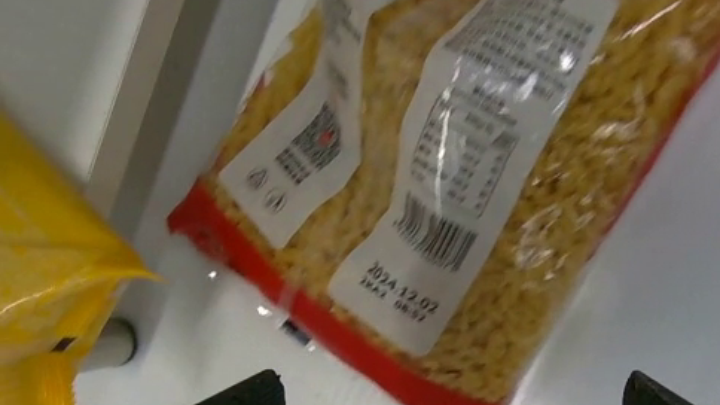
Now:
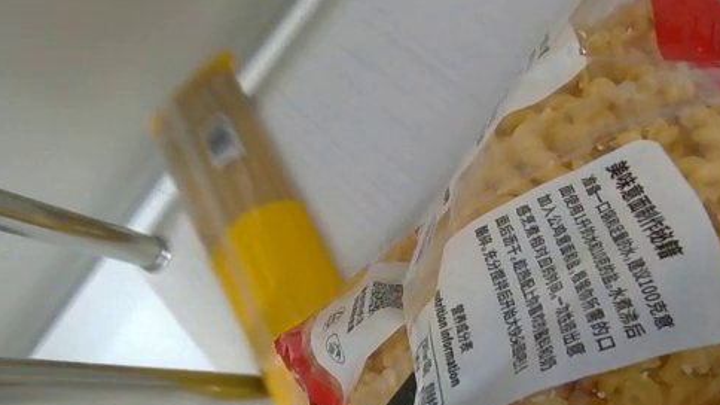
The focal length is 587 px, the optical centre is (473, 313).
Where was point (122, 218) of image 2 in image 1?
out of view
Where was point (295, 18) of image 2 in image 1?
out of view
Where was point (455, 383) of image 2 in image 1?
moved
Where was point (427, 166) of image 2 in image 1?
out of view
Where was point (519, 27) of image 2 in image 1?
out of view
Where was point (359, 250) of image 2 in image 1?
[39, 81]
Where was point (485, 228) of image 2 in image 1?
moved
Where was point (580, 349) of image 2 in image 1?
moved
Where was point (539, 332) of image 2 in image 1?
moved
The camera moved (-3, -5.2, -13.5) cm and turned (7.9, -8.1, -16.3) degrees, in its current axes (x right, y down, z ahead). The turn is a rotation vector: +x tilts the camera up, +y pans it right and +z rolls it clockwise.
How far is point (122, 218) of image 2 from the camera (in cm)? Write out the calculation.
In image 1: out of view, so can't triangulate
Depth ~ 49.8 cm
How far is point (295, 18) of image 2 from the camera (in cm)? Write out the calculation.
In image 1: out of view, so can't triangulate
Depth ~ 43.8 cm
